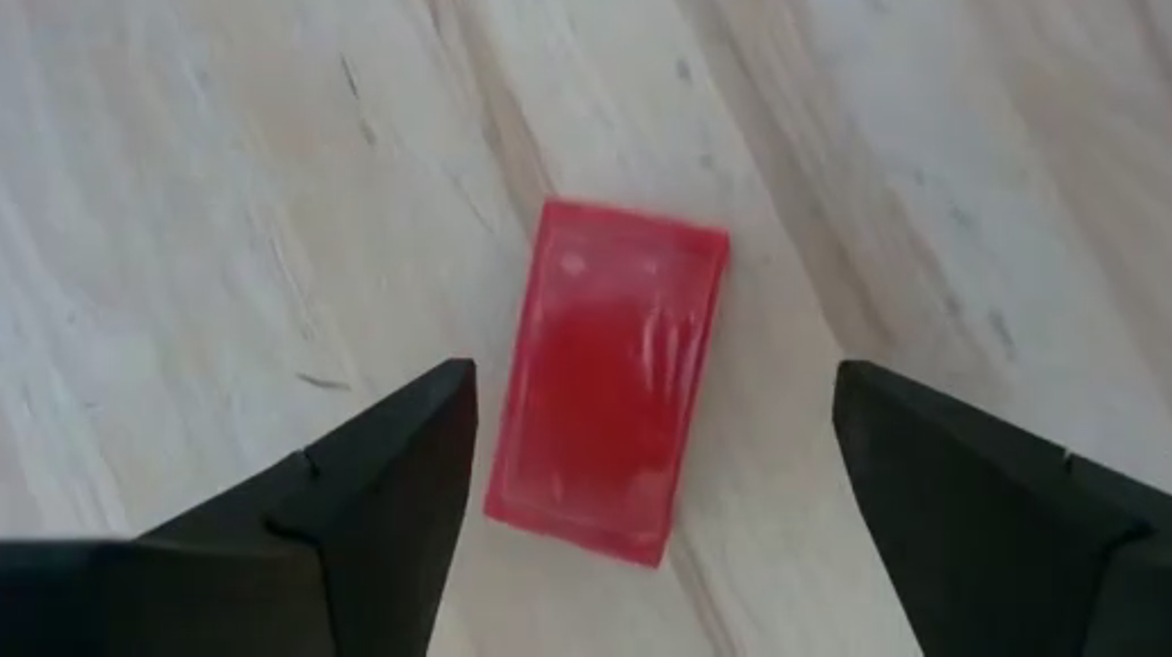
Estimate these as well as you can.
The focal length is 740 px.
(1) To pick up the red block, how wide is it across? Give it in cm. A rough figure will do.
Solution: 3
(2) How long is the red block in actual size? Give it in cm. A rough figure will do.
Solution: 6
